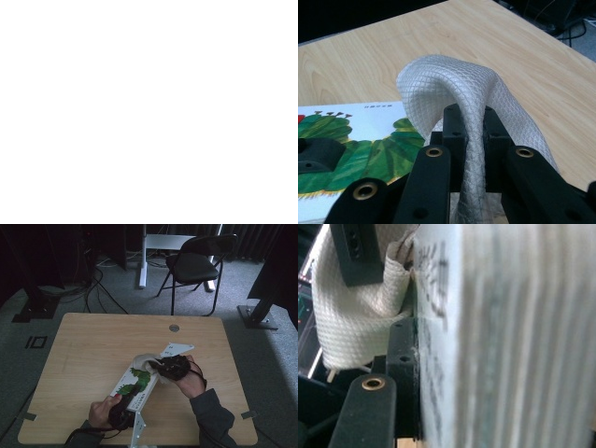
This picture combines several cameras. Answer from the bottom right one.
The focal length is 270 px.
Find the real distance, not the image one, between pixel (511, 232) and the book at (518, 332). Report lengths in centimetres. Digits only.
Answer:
1.7
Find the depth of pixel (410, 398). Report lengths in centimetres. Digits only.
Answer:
9.3
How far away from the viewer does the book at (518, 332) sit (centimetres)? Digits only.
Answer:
5.0
